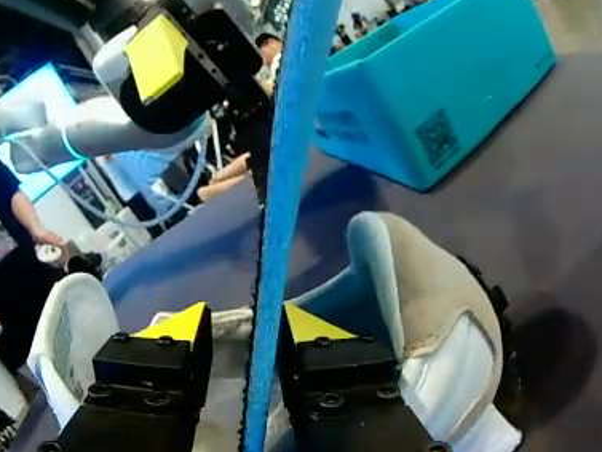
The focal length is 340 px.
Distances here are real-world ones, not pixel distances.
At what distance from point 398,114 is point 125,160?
3182mm

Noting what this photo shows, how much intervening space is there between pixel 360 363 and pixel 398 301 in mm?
25

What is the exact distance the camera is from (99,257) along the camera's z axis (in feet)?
11.752

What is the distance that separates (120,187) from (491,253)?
11.924 ft

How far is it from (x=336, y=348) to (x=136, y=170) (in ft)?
10.601

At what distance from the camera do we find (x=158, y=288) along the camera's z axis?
20.98 inches

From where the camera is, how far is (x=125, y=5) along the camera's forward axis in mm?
5214

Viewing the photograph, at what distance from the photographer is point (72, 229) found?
3.813 m

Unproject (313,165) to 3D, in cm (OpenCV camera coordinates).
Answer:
(2.4, -10.9, 60.2)

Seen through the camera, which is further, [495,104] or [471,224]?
[495,104]

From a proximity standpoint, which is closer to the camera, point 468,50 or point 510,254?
point 510,254

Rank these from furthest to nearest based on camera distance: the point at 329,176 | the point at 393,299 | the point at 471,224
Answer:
the point at 329,176 → the point at 471,224 → the point at 393,299

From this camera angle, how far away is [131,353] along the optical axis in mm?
77

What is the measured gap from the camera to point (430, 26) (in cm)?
26.6

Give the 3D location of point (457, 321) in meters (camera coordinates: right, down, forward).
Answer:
(0.048, 0.030, 0.092)

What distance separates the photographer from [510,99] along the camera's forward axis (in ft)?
1.034

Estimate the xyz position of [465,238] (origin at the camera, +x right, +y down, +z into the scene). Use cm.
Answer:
(12.7, 1.3, 23.8)

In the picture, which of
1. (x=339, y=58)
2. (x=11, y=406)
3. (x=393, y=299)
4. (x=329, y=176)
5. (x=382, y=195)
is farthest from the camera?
(x=11, y=406)

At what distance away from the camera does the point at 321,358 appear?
0.083 meters

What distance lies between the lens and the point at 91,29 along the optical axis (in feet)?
16.630

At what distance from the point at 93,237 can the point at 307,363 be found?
15.794ft

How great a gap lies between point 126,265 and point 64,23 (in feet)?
21.514

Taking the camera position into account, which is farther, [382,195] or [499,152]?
[382,195]
